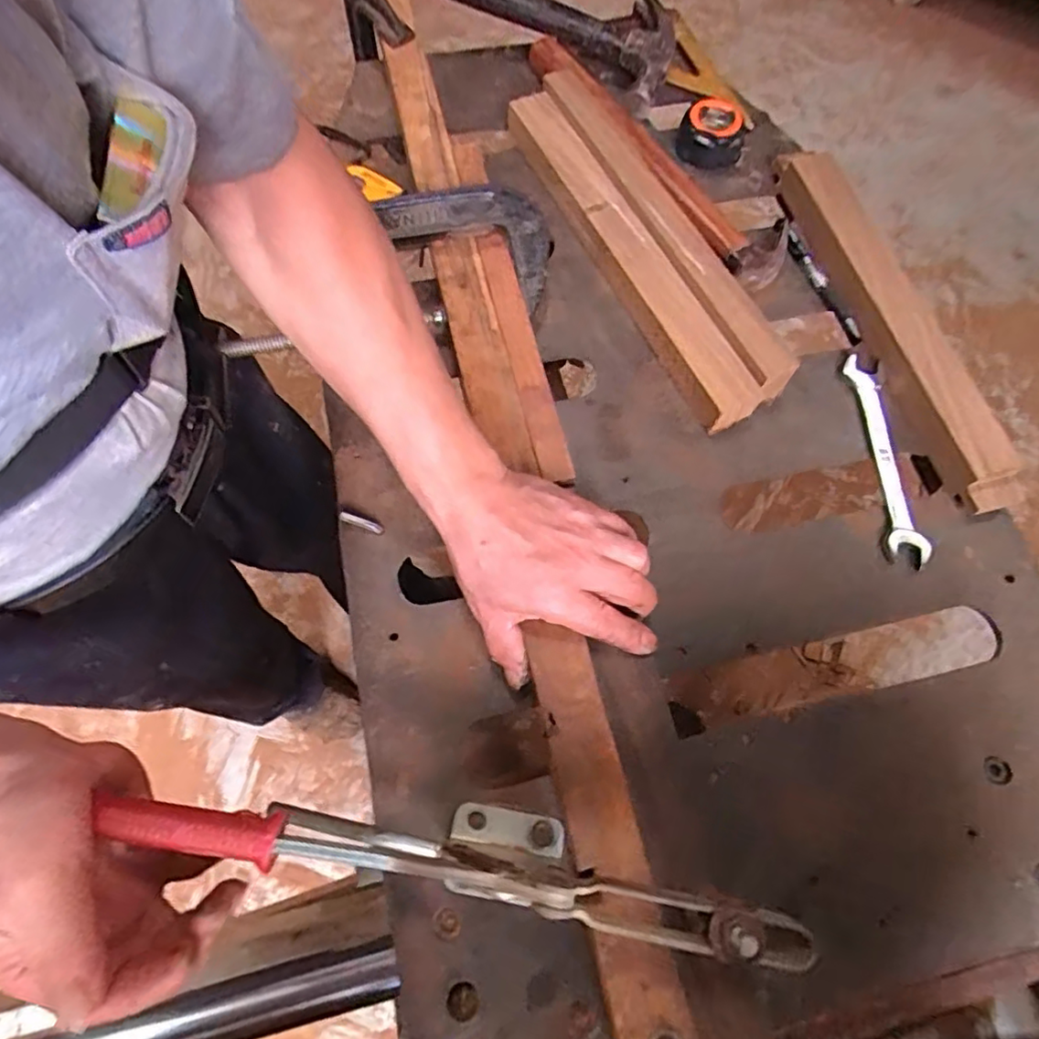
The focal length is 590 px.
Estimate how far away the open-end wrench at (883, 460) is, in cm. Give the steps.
Edge pixels: (846, 356), (917, 570)
Actual size across the line of sight ≈ 18.1 cm
Size in pixels = sqrt((917 - 846)^2 + (570 - 356)^2) = 225 px
Depth = focal length * actual size / size in pixels = 590 * 18.1 / 225 = 47.5 cm
